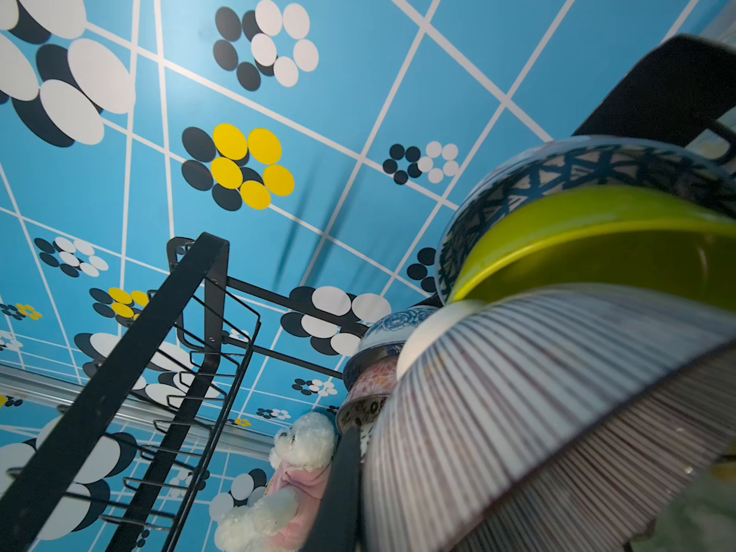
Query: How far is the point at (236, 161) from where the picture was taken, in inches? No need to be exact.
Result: 12
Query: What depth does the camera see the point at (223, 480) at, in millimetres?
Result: 684
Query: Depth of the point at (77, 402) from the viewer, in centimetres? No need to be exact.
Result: 13
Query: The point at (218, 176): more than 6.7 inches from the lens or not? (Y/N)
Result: Y
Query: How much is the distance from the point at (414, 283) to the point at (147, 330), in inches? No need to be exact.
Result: 11
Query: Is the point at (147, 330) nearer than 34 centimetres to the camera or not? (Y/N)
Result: Y
